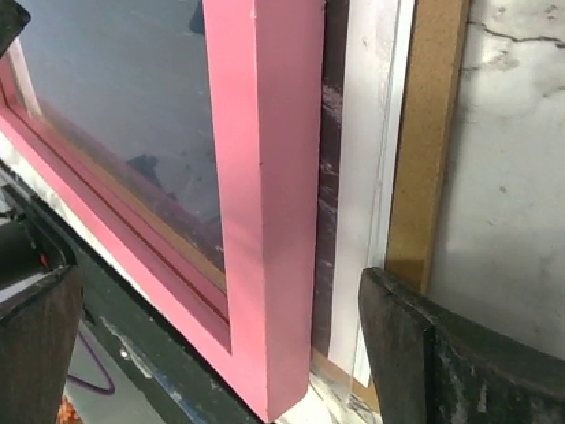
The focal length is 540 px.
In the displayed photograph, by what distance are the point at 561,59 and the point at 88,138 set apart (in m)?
0.25

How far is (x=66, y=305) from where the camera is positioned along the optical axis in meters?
0.13

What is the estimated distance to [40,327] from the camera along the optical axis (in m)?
0.11

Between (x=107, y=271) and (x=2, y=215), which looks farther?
(x=2, y=215)

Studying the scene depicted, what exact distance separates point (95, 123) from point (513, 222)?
0.717 feet

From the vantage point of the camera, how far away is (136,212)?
0.27m

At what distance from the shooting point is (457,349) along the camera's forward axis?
88 millimetres

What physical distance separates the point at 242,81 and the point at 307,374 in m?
0.12

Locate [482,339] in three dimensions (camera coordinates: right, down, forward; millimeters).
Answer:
(33, 22, 93)

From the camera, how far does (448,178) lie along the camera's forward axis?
12.5 centimetres

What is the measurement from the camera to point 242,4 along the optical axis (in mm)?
113

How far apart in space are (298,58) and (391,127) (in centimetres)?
2.7

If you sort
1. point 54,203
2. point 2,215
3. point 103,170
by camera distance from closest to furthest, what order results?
point 103,170 < point 54,203 < point 2,215

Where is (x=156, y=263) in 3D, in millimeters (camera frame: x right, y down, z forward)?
(-59, 24, 249)

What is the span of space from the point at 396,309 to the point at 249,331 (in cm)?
7.3

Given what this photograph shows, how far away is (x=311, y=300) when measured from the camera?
17.4 cm

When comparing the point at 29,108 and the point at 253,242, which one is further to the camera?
the point at 29,108

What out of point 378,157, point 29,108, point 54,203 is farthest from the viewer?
point 54,203

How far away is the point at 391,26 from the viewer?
11.5 cm

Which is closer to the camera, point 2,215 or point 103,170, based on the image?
point 103,170

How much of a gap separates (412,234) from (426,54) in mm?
45

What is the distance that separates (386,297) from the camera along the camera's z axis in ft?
0.41

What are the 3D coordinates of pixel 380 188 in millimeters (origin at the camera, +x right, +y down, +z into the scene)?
(24, -6, 136)
